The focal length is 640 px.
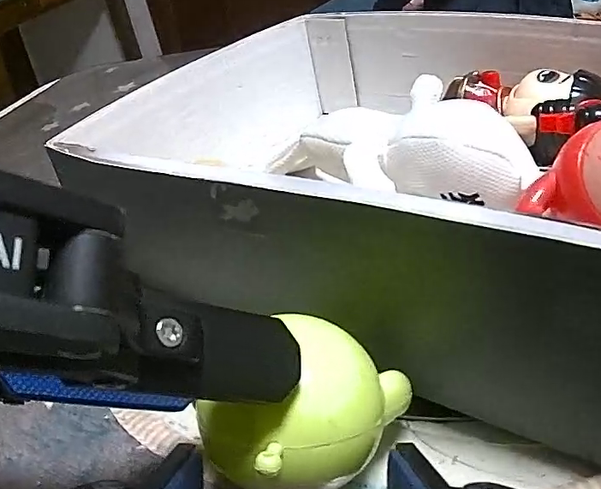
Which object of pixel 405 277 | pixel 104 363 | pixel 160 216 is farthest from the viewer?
pixel 160 216

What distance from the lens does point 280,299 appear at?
20.4 centimetres

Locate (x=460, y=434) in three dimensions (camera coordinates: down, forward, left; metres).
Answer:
(0.054, 0.175, -0.047)

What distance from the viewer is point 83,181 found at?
0.835 ft

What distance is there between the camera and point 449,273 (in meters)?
0.149

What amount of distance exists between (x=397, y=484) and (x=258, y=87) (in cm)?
28.4

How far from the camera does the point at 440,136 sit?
0.229 metres

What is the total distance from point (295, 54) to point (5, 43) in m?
2.937

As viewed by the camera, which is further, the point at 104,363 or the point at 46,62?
the point at 46,62

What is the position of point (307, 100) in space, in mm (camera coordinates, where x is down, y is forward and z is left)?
(-91, 395, -5)

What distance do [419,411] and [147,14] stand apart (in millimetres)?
2533

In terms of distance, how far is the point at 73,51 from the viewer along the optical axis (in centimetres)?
267.3

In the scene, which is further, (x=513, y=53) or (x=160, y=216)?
(x=513, y=53)

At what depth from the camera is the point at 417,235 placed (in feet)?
0.492

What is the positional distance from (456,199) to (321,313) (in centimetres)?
7.4

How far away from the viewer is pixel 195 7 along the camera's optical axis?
2493mm

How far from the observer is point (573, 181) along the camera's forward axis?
177 mm

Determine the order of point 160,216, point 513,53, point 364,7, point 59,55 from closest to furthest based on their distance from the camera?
point 160,216 → point 513,53 → point 364,7 → point 59,55

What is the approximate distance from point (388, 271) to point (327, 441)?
0.052 metres

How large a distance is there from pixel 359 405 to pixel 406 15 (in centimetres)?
25.8

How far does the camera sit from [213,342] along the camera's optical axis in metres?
0.119

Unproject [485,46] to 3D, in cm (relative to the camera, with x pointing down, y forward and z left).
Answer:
(-10.4, 30.9, -9.5)

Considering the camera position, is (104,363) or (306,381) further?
(306,381)
